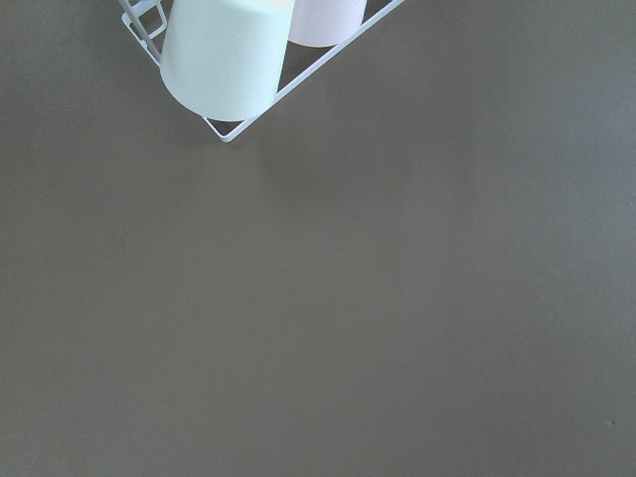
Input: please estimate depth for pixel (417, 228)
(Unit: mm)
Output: Approximately 382 mm
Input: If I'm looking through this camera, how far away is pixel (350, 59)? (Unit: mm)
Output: Approximately 387 mm
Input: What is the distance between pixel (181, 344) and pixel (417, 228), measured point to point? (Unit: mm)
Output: Approximately 212 mm
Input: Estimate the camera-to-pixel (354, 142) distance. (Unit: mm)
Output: Approximately 383 mm
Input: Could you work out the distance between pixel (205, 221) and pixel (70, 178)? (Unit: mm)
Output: Approximately 112 mm
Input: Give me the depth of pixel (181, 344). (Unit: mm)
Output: Approximately 364 mm
